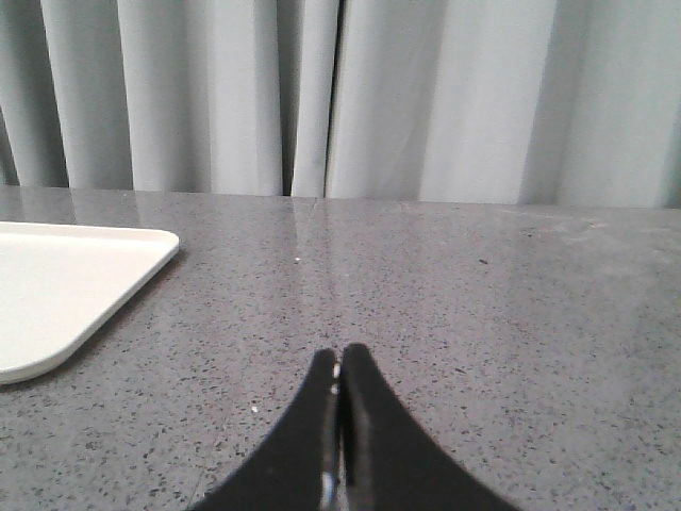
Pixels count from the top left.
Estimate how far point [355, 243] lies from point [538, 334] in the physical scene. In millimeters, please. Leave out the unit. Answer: 203
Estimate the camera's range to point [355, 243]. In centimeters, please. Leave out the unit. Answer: 50.2
